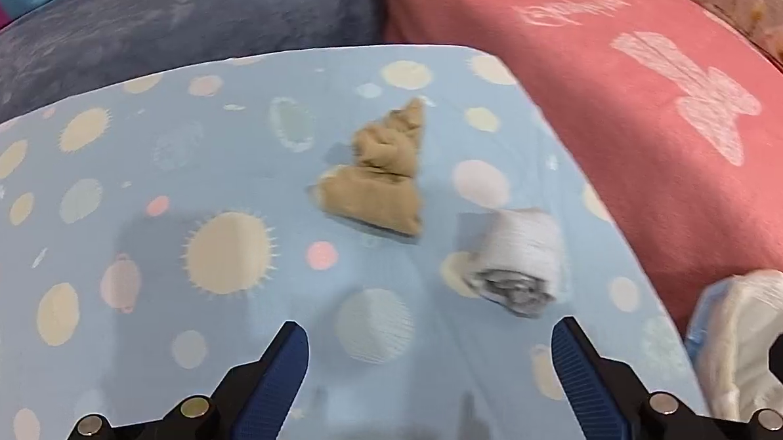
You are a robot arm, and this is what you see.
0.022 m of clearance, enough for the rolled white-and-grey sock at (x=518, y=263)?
Nope

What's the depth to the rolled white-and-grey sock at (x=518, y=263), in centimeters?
22.8 cm

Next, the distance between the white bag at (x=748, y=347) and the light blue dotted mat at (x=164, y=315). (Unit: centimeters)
56.1 cm

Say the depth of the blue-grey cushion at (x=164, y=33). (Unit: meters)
0.413 m

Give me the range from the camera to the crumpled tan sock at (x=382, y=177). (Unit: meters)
0.261 m

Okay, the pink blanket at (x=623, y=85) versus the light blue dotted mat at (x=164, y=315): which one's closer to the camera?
The light blue dotted mat

